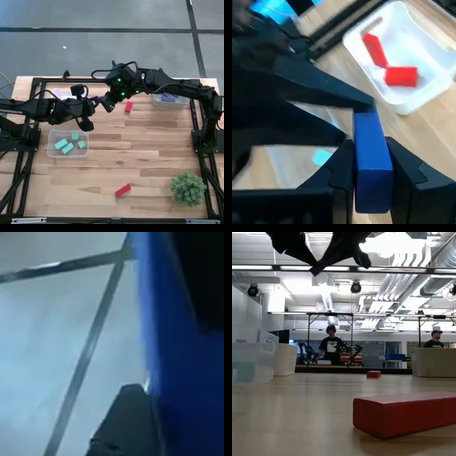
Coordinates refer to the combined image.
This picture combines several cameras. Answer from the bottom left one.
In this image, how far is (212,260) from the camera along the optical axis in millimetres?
85

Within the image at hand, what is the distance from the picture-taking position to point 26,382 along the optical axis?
239.3 centimetres

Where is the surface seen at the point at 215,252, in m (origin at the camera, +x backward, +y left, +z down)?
(-0.084, -0.018, -0.016)

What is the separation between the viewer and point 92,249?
2.534 metres

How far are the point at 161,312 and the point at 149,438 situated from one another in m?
0.026

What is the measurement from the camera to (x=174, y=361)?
9.2 cm

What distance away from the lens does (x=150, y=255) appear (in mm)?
89

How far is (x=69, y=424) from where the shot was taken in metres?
2.025

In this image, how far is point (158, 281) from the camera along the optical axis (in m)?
0.089

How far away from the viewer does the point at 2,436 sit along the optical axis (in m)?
2.325

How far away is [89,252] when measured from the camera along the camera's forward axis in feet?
8.342

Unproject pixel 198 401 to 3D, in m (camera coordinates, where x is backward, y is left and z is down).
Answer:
(-0.093, -0.016, 0.011)

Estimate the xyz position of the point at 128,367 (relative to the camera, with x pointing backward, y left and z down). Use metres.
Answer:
(-1.931, -0.069, 0.090)
